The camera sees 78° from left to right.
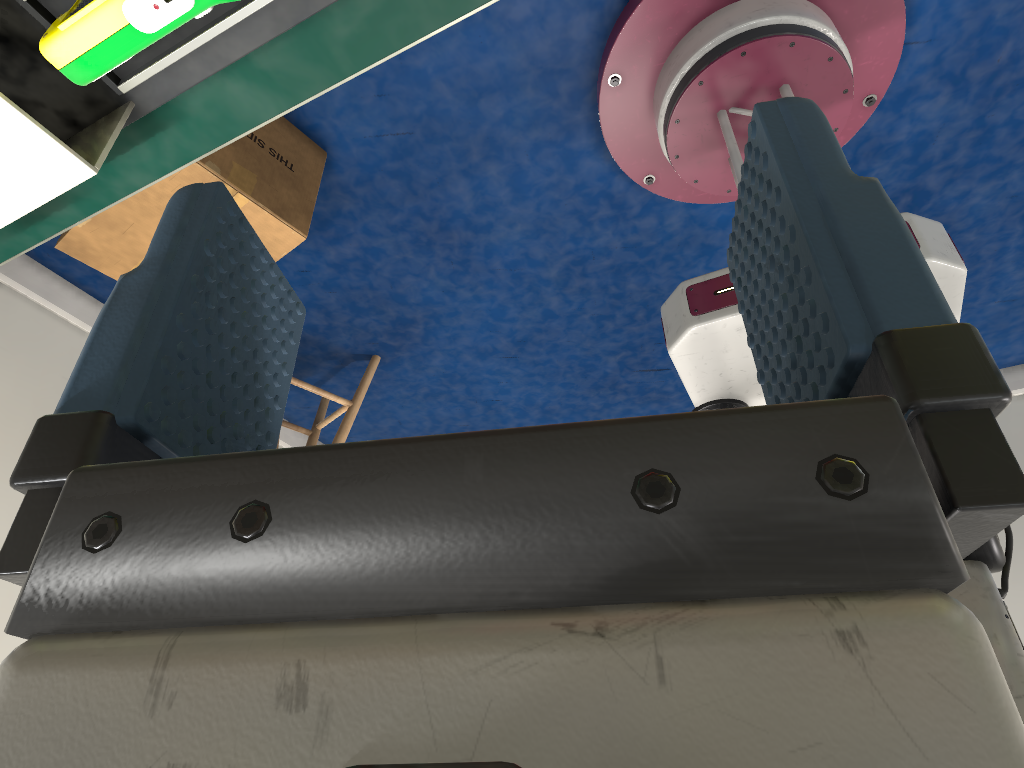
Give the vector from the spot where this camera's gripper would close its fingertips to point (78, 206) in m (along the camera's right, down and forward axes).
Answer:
(-0.381, -0.125, 0.435)

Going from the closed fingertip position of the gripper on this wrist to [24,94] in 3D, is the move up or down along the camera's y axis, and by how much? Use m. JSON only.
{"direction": "up", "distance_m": 0.180}

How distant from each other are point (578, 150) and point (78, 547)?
143.6 cm

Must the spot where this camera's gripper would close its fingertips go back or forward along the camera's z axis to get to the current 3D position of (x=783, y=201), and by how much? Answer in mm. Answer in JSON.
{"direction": "back", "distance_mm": 31}

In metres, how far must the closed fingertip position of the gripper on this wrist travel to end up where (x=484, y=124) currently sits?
1.314

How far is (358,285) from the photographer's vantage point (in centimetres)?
174.3

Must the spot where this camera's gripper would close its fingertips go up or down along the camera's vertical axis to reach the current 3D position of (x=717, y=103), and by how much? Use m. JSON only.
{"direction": "up", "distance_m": 0.466}

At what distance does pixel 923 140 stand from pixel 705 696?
1684mm

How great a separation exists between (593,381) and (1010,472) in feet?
6.870

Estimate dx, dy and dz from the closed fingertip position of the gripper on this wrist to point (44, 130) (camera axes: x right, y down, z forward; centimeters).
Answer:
(-29.2, -12.8, 27.4)

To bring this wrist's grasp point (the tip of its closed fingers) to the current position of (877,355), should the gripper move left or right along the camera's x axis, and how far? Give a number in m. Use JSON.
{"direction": "right", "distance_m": 0.048}

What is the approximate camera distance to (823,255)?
8.6cm

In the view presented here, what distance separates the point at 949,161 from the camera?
4.668 ft

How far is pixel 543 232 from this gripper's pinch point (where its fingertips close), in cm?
150.4

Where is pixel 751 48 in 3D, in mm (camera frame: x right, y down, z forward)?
(395, -553, 1045)

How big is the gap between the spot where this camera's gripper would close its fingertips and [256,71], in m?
0.427

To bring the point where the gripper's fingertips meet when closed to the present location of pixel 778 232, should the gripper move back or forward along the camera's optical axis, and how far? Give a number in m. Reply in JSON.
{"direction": "back", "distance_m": 0.030}

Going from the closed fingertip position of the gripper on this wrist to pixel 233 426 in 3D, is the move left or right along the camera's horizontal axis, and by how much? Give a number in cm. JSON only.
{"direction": "left", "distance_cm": 4.6}

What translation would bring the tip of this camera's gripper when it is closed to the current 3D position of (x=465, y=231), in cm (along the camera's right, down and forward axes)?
(-11.2, -34.9, 145.6)

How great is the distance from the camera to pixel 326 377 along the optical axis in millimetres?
2114
